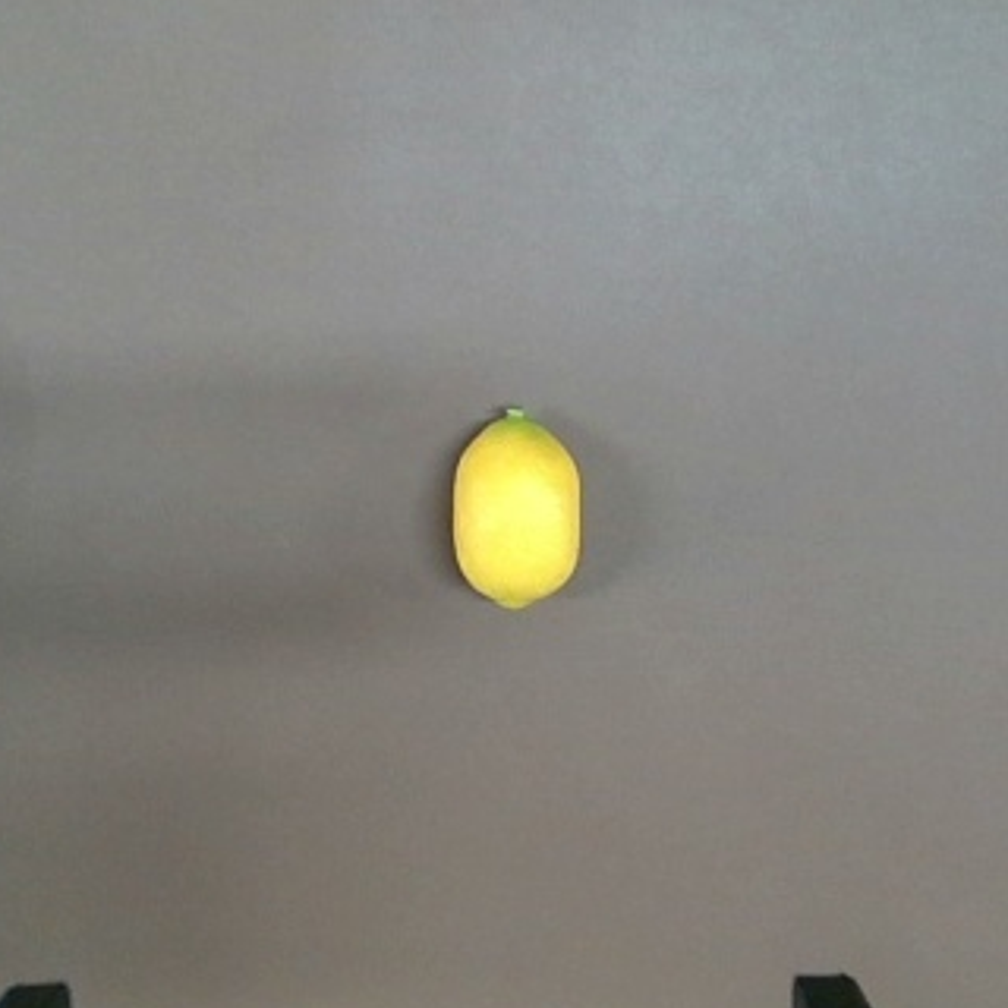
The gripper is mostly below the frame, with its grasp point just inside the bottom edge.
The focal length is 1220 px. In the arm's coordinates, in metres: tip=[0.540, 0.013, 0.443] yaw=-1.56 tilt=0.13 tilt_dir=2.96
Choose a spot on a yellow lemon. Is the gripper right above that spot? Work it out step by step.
Yellow lemon: at (515, 477)
Spot straight below the gripper: (507, 470)
Offset right in the picture ~ 0.004 m
Offset up in the picture ~ -0.002 m
Picture right, in the arm's axes = (cos(yaw), sin(yaw)) = (cos(-1.56), sin(-1.56)) = (0.011, -1.000)
Picture up, in the arm's axes = (-sin(yaw), cos(yaw)) = (1.000, 0.011)
Move = offset right * picture right + offset up * picture up = 0.004 * (0.011, -1.000) + (-0.002) * (1.000, 0.011) = (-0.002, -0.004) m
New position = tip + move = (0.540, 0.013) + (-0.002, -0.004) = (0.538, 0.009) m
Distance to move = sqrt((-0.002)**2 + (-0.004)**2) = 0.004 m
Lined up (within 0.02 m)? 0.004 < 0.02, so yes
